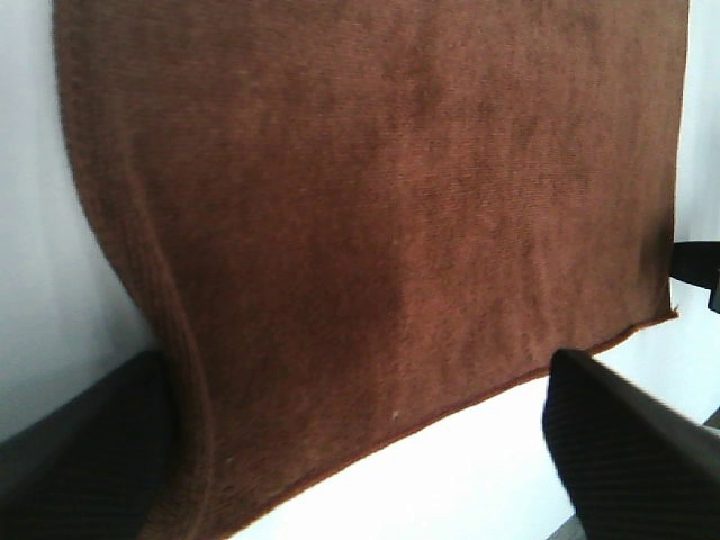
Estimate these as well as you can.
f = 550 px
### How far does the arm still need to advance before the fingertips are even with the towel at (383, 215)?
5.3 cm

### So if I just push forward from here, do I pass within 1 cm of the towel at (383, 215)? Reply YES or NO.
NO

